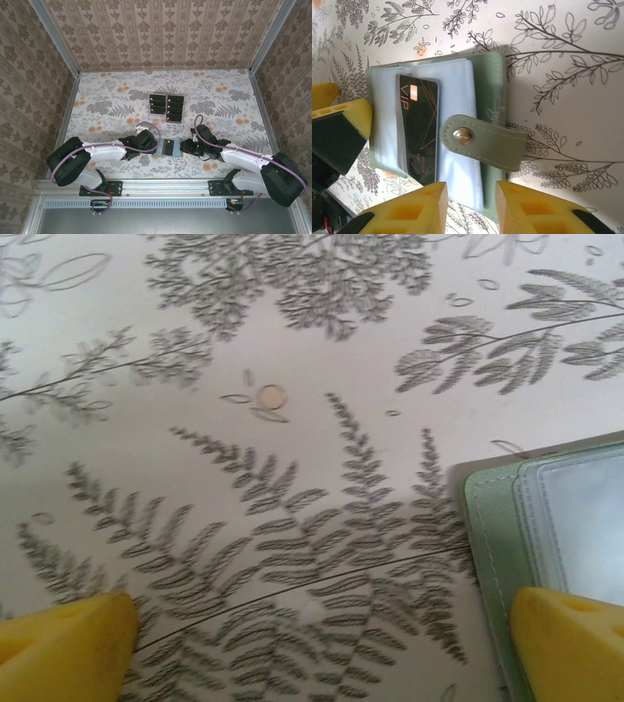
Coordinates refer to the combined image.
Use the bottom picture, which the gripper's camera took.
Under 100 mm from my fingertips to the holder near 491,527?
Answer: yep
